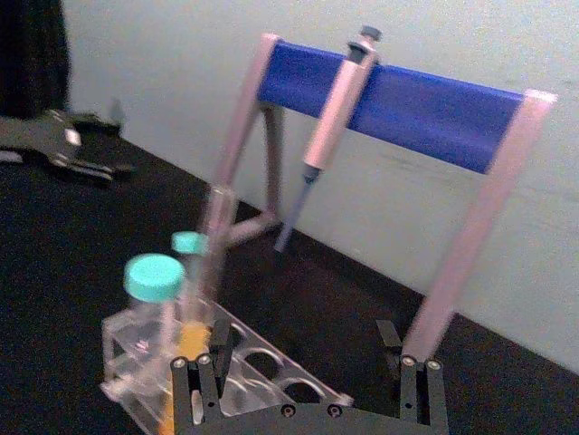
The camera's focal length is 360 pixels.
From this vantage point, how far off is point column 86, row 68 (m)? Somewhere near 0.840 m.
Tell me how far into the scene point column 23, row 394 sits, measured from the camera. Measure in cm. It's 26.3 cm away.
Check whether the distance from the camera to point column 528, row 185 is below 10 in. no
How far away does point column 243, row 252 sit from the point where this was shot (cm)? It's 50.1 cm away.
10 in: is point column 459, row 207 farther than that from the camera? yes
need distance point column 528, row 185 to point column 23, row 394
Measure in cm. Just about 50.8 cm.
